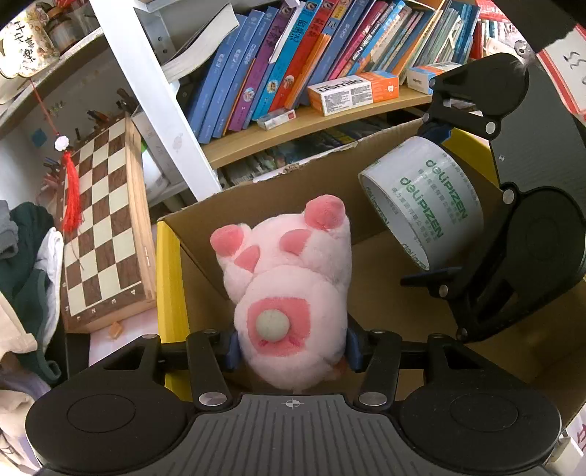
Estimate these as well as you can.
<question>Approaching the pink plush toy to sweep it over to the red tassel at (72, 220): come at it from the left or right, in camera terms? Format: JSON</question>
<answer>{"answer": "right"}</answer>
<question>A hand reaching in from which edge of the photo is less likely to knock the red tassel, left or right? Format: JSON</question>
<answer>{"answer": "right"}</answer>
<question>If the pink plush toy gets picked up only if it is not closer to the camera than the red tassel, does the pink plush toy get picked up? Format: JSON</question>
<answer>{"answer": "no"}</answer>
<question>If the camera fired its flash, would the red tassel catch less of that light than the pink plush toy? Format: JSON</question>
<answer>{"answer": "yes"}</answer>
